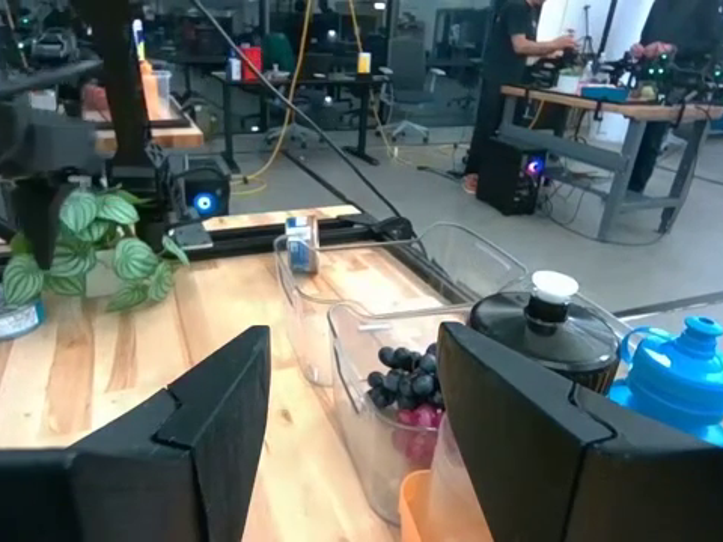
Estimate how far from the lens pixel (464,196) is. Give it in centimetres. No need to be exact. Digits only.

390

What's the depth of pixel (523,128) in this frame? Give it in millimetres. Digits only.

3687

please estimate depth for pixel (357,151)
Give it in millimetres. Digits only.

4635

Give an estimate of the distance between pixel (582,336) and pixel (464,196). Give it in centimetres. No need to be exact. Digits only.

378

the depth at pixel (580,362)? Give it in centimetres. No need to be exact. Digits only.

22

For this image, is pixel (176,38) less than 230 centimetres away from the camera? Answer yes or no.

No.

